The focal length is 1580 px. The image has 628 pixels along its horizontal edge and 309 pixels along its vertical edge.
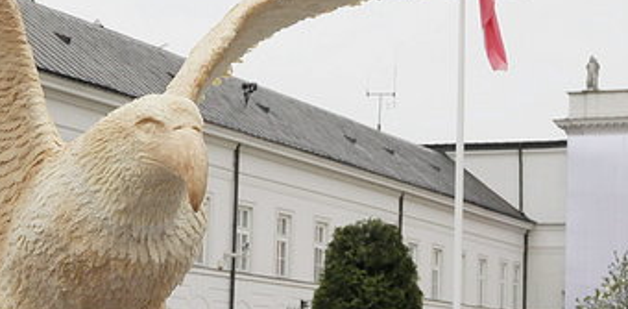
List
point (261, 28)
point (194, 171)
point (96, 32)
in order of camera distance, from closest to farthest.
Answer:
point (194, 171) → point (261, 28) → point (96, 32)

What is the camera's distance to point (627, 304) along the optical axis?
3817 centimetres

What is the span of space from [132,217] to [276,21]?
64.1 inches

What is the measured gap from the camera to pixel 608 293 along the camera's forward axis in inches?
1526

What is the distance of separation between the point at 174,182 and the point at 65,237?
23.4 inches

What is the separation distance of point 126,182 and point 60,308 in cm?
69

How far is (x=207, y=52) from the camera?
7.26 metres

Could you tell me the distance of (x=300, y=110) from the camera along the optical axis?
51.5 meters

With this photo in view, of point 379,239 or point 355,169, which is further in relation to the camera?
point 355,169

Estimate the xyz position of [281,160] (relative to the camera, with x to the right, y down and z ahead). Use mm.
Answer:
(-880, 150, 42920)

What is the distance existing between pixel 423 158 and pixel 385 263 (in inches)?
1098

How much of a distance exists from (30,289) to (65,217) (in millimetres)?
399

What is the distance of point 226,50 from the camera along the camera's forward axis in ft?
24.3

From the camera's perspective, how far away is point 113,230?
21.5ft

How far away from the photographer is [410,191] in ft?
167

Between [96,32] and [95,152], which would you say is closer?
[95,152]

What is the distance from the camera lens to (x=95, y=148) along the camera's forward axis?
6.59m

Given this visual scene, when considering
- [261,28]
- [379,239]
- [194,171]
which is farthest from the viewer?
[379,239]

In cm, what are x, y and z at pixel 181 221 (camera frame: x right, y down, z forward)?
(-57, 29, 678)

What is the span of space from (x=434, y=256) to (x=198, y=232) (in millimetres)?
46925

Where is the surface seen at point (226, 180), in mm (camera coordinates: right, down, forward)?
(-2216, 653, 39910)

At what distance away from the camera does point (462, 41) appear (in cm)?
2555
